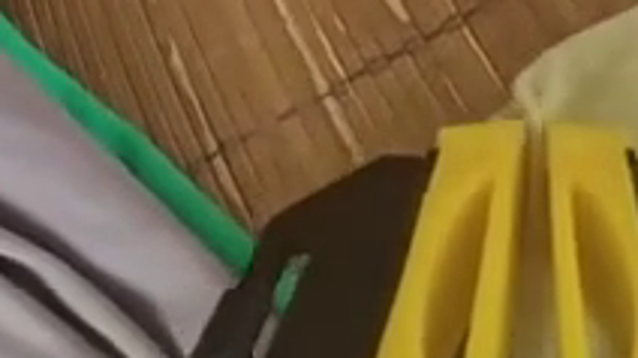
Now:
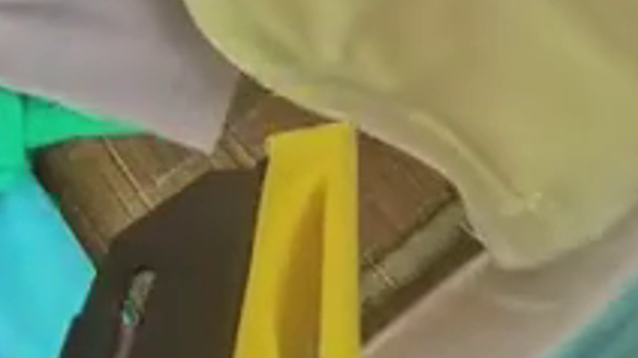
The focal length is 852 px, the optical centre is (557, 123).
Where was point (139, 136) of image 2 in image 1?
out of view
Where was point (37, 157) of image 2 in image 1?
out of view
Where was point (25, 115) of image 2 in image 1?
out of view
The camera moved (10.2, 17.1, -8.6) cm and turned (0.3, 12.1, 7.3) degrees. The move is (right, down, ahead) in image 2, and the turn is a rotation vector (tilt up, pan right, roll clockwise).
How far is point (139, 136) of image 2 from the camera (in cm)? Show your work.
Match in image 1: out of view, so can't triangulate
Depth by eye ≈ 23.9 cm
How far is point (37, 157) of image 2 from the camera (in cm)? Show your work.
Match in image 1: out of view, so can't triangulate
Depth by eye ≈ 23.5 cm
